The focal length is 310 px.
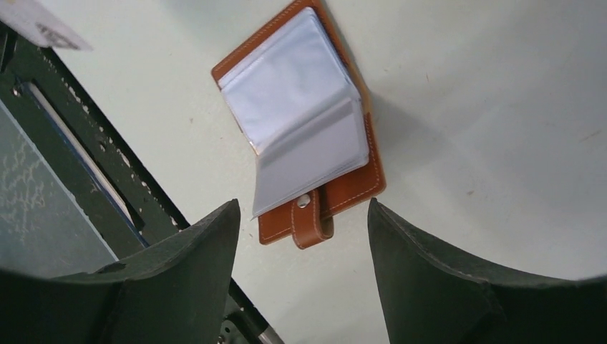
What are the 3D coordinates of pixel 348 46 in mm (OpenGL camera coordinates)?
(28, 85, -208)

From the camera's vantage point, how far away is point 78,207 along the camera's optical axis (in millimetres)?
390

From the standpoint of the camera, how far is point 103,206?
1.194 feet

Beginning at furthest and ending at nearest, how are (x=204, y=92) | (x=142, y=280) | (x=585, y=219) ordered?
(x=204, y=92), (x=585, y=219), (x=142, y=280)

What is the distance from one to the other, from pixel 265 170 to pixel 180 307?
0.513ft

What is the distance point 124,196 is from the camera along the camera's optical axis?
0.348 meters

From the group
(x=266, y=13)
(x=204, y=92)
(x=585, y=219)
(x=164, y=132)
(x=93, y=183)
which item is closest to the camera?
(x=585, y=219)

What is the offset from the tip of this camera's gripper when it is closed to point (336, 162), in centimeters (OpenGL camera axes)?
(1.9, 2.3, -3.2)

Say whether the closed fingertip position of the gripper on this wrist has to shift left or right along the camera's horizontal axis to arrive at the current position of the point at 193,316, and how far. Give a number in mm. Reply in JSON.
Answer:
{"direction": "left", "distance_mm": 30}

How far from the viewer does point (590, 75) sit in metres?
0.159

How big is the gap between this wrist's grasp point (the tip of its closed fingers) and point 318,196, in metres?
0.041

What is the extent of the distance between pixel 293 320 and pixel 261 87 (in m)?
0.210

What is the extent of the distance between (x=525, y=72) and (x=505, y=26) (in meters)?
0.028

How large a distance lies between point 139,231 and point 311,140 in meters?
0.252

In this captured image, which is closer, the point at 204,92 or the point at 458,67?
the point at 458,67

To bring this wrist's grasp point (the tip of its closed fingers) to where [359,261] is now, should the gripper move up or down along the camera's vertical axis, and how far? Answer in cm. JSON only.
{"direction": "down", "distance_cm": 5.3}

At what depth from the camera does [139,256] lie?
0.082 meters

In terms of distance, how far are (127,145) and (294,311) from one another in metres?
0.246

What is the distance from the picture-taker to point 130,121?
1.043ft

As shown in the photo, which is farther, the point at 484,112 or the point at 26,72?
the point at 26,72

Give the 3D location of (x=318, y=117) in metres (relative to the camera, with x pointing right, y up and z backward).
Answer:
(0.009, 0.039, -0.222)

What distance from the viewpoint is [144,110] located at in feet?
1.001

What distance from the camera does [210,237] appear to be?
10.1 centimetres

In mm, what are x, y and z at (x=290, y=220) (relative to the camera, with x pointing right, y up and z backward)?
(-9, -30, -190)

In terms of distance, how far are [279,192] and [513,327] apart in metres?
0.161

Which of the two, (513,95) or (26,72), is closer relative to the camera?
(513,95)

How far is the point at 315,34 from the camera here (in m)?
0.209
